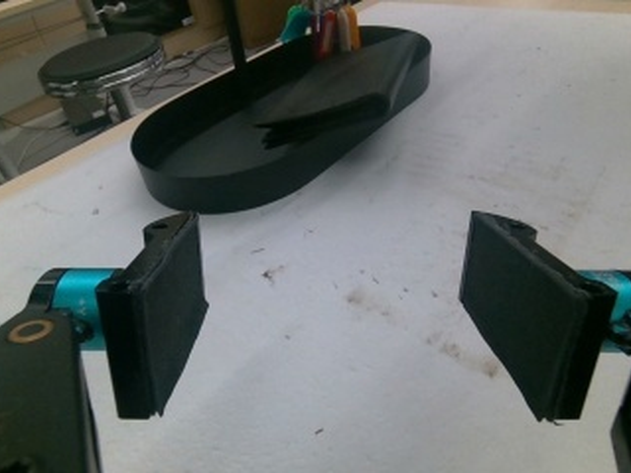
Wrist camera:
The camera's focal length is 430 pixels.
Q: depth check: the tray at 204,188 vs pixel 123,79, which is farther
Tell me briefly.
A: That's pixel 123,79.
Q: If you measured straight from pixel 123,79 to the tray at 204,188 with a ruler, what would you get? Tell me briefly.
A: 89.8 centimeters or so.
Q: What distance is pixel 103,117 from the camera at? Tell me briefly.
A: I'd estimate 199.7 centimeters.
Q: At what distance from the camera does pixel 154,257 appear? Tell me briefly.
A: It's about 8.2 centimeters away.
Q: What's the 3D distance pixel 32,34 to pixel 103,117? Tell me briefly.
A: Straight line: 44.6 centimeters.
